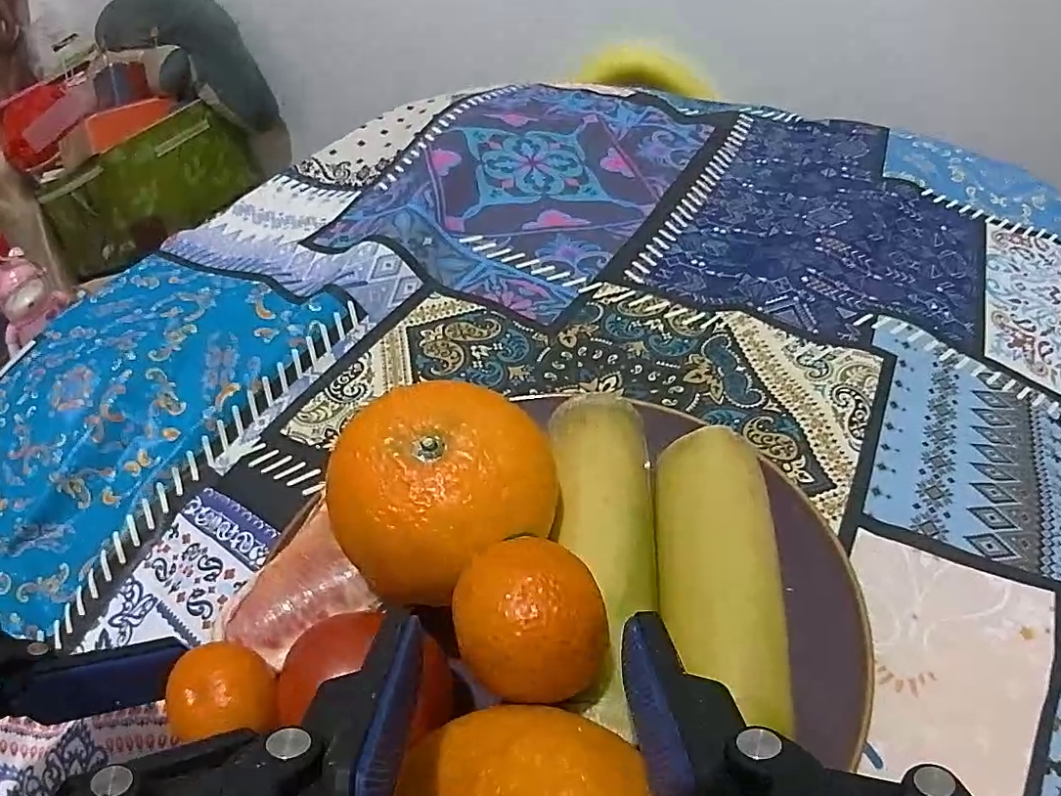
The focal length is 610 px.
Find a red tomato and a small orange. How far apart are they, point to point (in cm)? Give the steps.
Red tomato: pixel (331, 649), depth: about 13.7 cm
Small orange: pixel (445, 468), depth: about 14.3 cm
Difference across the image: about 5.1 cm
Depth difference = 14.3 - 13.7 = 0.6 cm
Straight-line distance = sqrt(difference across the image^2 + depth difference^2) = sqrt(5.1^2 + 0.6^2) = 5.1 cm
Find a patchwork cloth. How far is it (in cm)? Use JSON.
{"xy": [885, 305], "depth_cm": 26.8}
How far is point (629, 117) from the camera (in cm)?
41.1
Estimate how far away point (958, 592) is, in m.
0.170
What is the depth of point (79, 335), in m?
0.296
